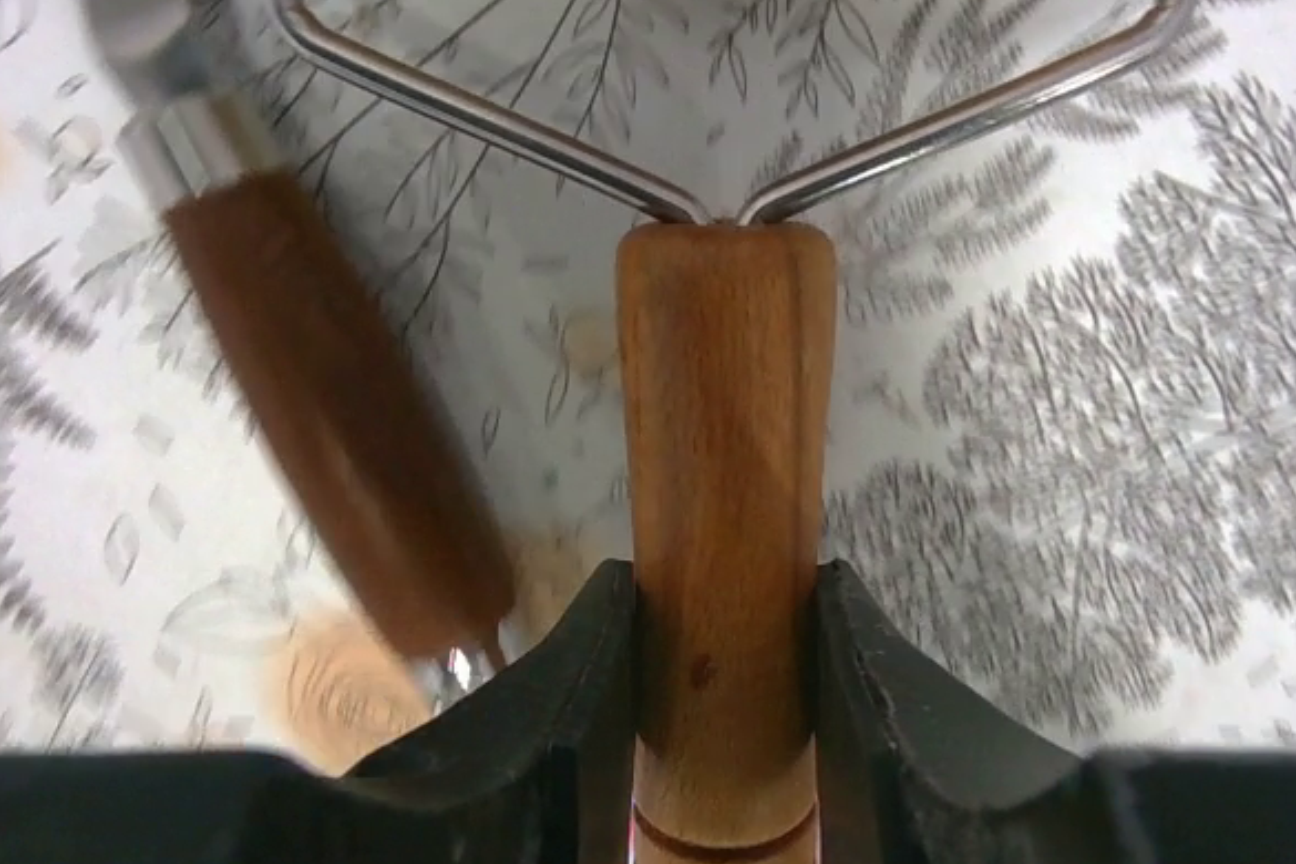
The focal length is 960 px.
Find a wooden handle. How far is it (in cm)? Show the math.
Location: (362, 444)
Opposite edges: (214, 191), (481, 648)
Size in the image = sqrt((481 - 214)^2 + (648 - 191)^2) = 529 px
Actual size ≈ 7.8 cm
Depth = focal length * actual size / size in the image = 960 * 7.8 / 529 = 14.2 cm
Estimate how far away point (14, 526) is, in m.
0.176
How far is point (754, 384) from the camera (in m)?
0.112
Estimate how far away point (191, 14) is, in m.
0.136
